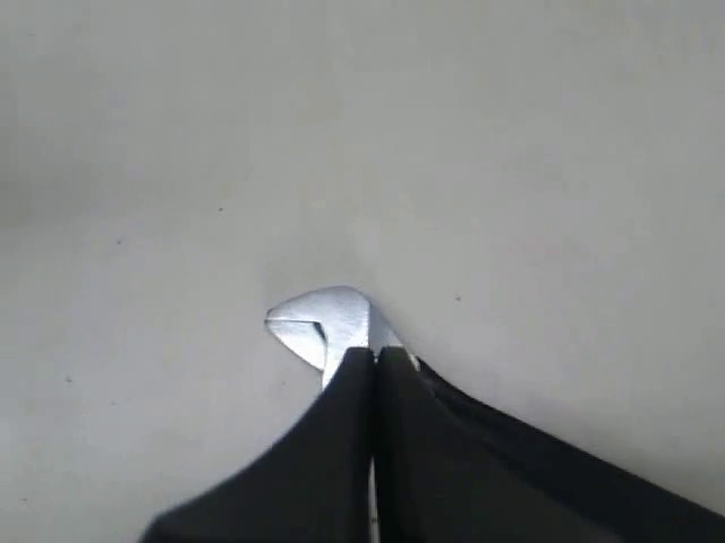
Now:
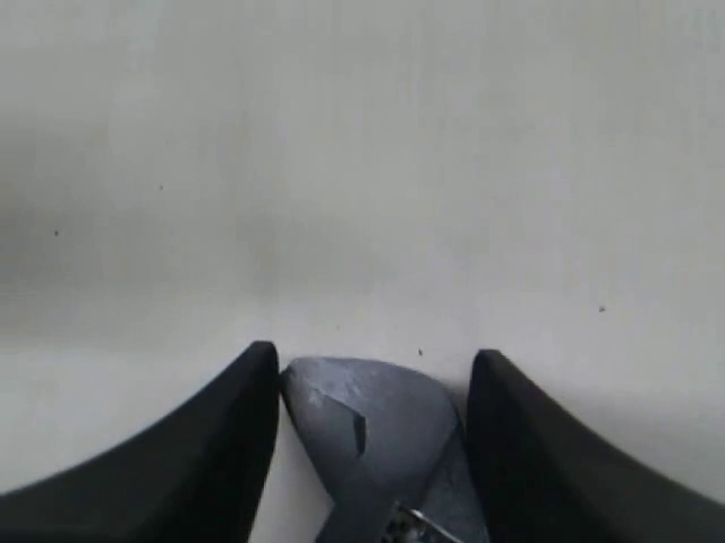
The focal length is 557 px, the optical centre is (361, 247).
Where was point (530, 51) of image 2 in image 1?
[177, 87]
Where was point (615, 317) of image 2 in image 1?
[214, 224]
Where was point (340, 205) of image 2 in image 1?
[61, 178]
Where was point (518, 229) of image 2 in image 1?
[165, 183]
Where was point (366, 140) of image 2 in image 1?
[79, 140]
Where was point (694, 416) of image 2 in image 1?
[249, 268]
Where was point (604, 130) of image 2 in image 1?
[214, 128]
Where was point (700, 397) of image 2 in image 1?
[253, 258]
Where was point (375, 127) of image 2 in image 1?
[85, 132]
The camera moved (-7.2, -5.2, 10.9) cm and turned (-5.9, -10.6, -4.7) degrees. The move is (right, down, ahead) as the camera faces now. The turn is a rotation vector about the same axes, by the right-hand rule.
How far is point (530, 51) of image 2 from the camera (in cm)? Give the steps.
Same point in image 1: (177, 87)
Lens distortion: small
Corrected for the turn = (177, 87) rotated by (5.9, 10.6, 4.7) degrees = (297, 20)
Parallax in x = 297 - 530 = -233 px
Pixels from centre = 297 - 361 = -64 px
Depth = (focal length * move right - pixels from centre * move ahead) / parallax = (557 * (-7.2) - (-64) * 10.9) / (-233) = (-4010.4 - (-697.6)) / (-233) = -3312.8 / (-233) = 14.2 cm
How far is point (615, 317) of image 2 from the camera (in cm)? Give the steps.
Same point in image 1: (214, 224)
Lens distortion: small
Corrected for the turn = (214, 224) rotated by (5.9, 10.6, 4.7) degrees = (324, 160)
Parallax in x = 324 - 615 = -291 px
Pixels from centre = 324 - 361 = -37 px
Depth = (focal length * move right - pixels from centre * move ahead) / parallax = (557 * (-7.2) - (-37) * 10.9) / (-291) = (-4010.4 - (-403.3)) / (-291) = -3607.1 / (-291) = 12.4 cm
